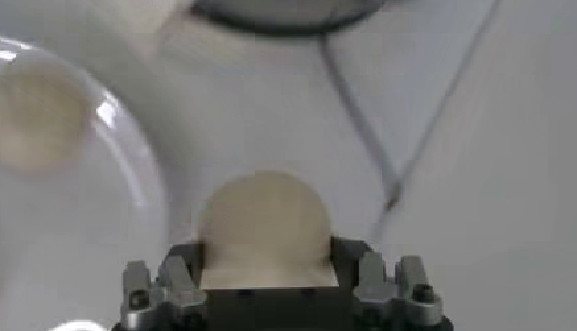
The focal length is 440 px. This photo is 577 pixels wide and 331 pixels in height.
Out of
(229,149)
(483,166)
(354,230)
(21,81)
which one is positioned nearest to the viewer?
(21,81)

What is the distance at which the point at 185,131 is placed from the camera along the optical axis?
429mm

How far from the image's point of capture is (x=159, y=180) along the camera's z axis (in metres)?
0.407

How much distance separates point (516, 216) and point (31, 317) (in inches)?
24.15

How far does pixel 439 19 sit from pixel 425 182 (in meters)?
0.207

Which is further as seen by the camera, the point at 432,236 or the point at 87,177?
the point at 432,236

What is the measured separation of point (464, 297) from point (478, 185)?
15.1cm

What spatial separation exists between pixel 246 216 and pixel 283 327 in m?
0.096

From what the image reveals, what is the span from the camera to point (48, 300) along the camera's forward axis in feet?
1.247

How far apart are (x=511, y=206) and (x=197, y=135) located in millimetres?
458

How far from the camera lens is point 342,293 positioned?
0.166 metres

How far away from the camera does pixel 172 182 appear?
0.427 metres

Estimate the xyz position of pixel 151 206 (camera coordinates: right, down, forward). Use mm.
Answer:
(-130, 39, 407)

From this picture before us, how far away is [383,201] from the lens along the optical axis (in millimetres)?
536

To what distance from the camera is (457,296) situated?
59.9 cm

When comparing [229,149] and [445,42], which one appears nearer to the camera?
[229,149]

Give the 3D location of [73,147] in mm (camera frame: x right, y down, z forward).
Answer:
(-193, -16, 379)

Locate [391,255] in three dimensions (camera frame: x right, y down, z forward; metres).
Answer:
(0.124, 0.109, 0.545)

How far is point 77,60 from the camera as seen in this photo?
38.1 centimetres

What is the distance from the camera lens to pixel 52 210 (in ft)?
1.239

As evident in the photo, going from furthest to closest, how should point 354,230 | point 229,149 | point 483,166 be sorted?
1. point 483,166
2. point 354,230
3. point 229,149

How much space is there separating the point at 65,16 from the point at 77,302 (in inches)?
10.23
